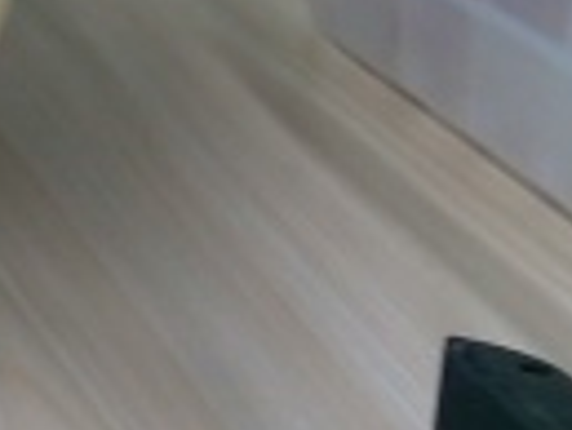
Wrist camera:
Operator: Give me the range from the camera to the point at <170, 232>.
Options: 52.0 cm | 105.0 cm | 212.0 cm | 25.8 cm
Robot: 25.8 cm
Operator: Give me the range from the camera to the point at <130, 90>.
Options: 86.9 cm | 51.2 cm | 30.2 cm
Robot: 30.2 cm
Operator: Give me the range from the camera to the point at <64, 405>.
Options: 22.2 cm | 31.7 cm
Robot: 22.2 cm
